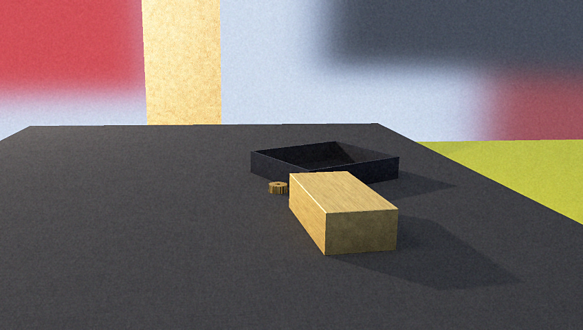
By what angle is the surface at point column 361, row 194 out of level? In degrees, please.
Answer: roughly 0°
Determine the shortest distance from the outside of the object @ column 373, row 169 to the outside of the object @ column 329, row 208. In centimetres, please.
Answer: roughly 5.6 cm
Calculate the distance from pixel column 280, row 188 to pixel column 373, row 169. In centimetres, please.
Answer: roughly 18.0 cm
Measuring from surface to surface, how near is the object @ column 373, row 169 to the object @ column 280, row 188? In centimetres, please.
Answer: roughly 1.3 cm
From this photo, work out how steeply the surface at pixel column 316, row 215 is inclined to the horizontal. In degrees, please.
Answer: roughly 90°
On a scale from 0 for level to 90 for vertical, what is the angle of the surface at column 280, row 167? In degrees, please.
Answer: roughly 90°
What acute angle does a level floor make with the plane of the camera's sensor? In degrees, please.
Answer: roughly 77°
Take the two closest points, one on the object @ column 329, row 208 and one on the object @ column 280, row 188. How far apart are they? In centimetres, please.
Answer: roughly 7.2 cm
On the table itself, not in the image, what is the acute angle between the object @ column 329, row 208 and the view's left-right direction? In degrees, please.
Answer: roughly 77°
